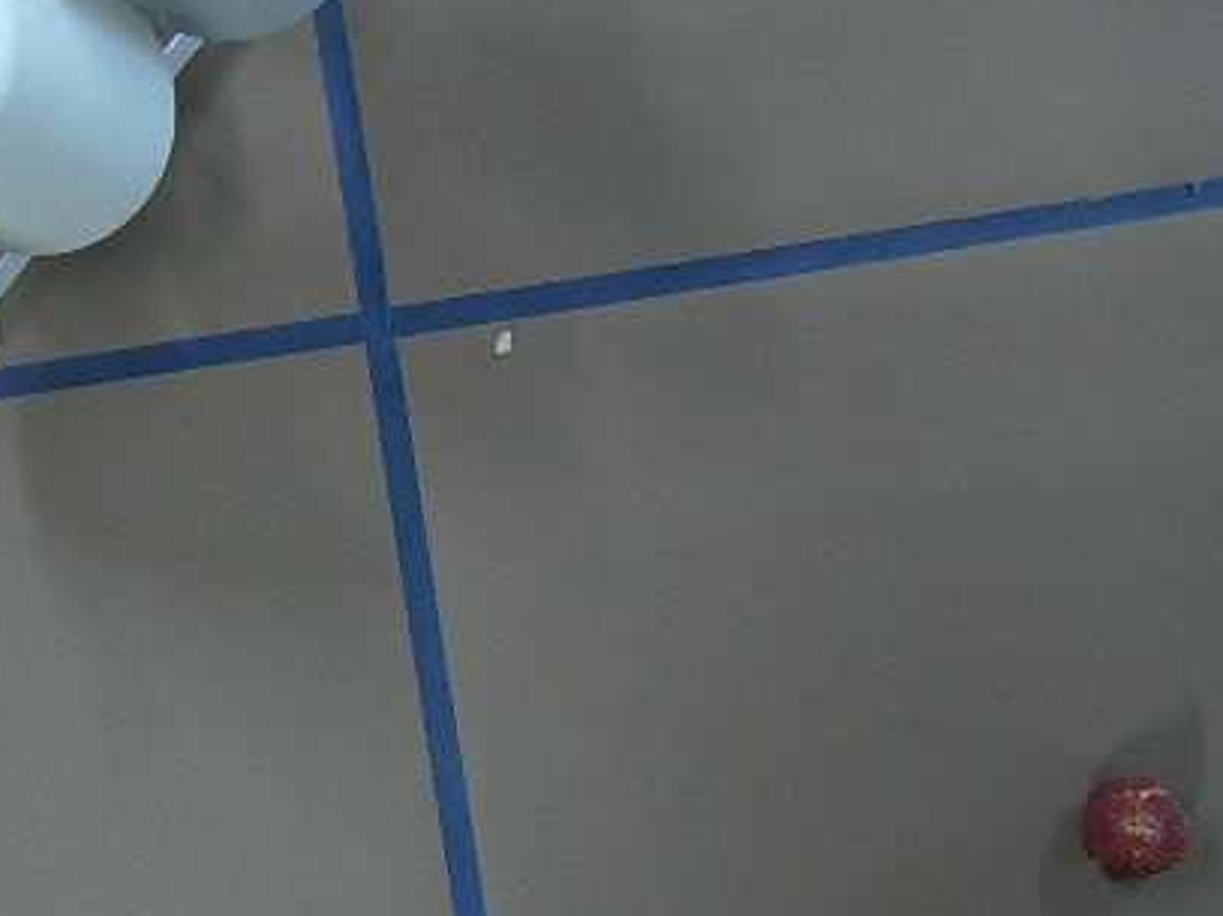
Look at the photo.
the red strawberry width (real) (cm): 3.0
